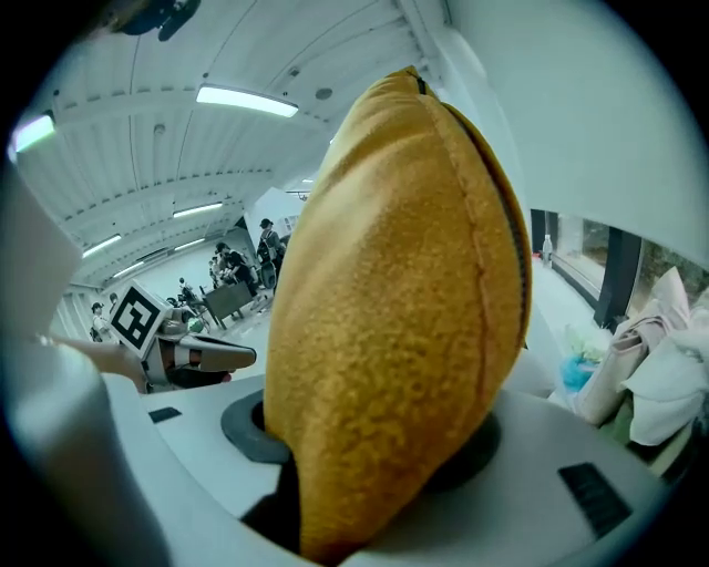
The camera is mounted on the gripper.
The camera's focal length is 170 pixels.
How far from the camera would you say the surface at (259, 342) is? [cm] 200.4 centimeters
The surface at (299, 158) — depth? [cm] 309.3 centimeters
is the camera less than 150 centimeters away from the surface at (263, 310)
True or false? false
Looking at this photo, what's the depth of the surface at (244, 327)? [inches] 98.9 inches
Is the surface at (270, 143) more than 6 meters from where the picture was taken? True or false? false
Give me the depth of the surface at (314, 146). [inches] 110.6 inches
